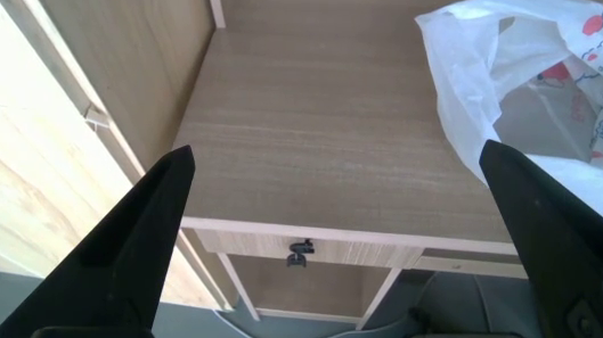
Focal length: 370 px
Tell me the distance from the viewpoint to the shopping bag at (553, 85). [centimetres] 51.8cm
What is the distance between the camera and the spot at (24, 40) (centimetres)? 27.2cm
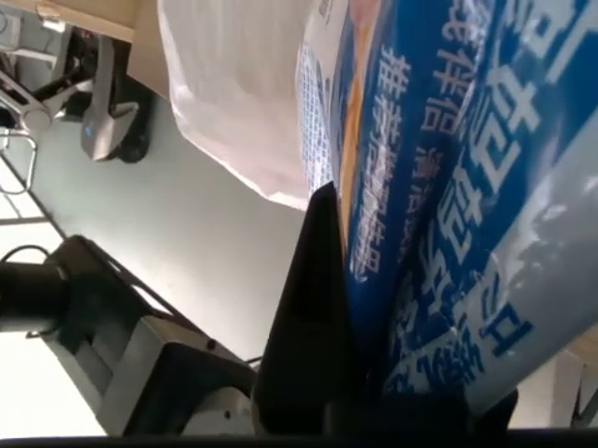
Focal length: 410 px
Tell me the distance from the viewpoint to the spot at (176, 254). [centimetres] 176.9cm
What is the distance between the camera and the spot at (151, 230) (centimetres)? 188.1cm
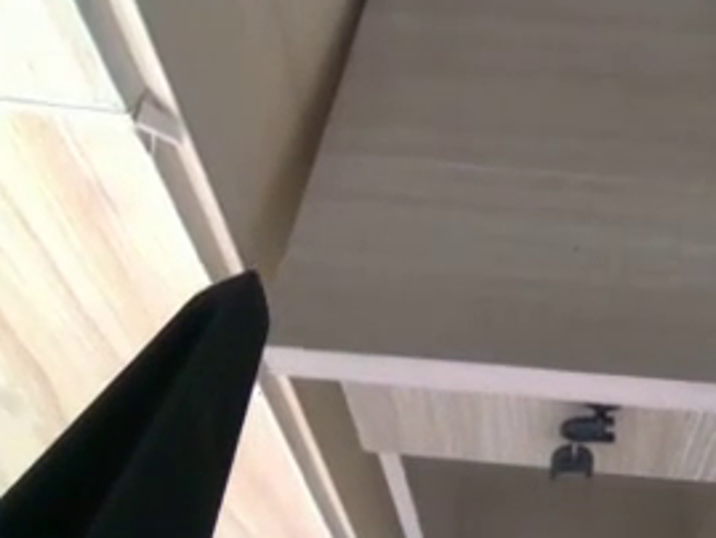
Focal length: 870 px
Tell me the distance from the viewpoint to the spot at (107, 137). [centimetres] 41.0cm
What is the distance between the camera and the spot at (19, 227) (centimetres)? 48.6cm
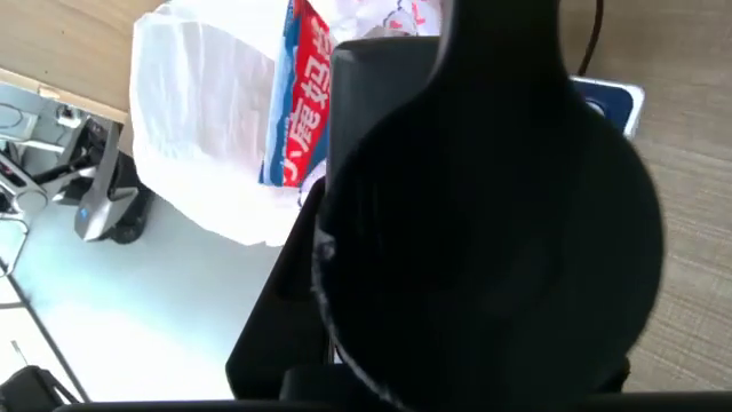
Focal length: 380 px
Tell me the distance from the viewpoint to the spot at (135, 301). [centimetres] 169.6cm
What is the distance between the camera and the spot at (709, 18) (centimetres)? 26.4cm
